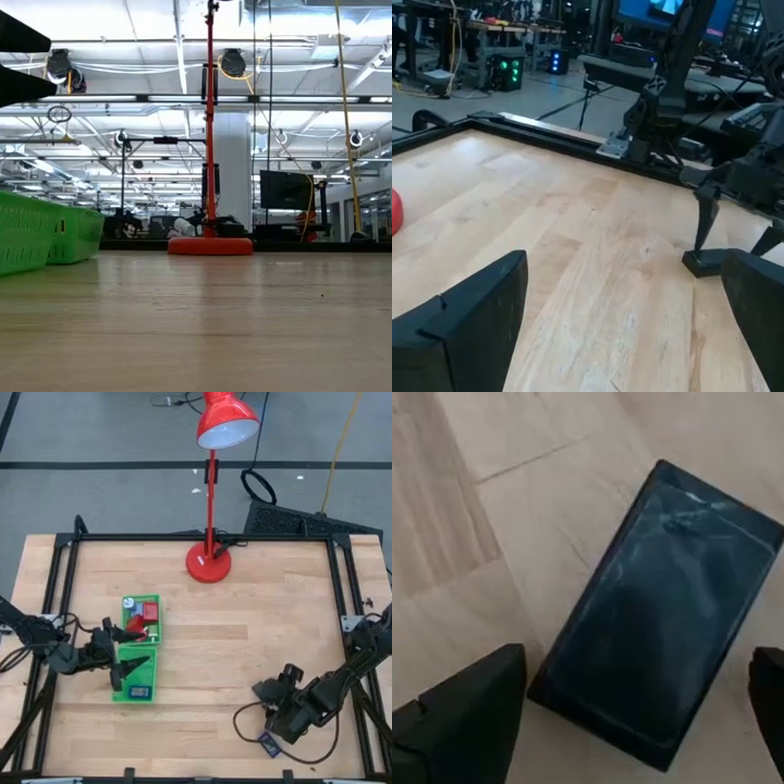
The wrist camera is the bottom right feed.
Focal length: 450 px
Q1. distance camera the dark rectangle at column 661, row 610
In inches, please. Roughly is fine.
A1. around 4 inches

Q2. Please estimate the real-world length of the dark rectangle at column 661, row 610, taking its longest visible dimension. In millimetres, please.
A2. around 59 millimetres

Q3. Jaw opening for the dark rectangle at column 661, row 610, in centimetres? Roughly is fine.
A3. around 3 centimetres

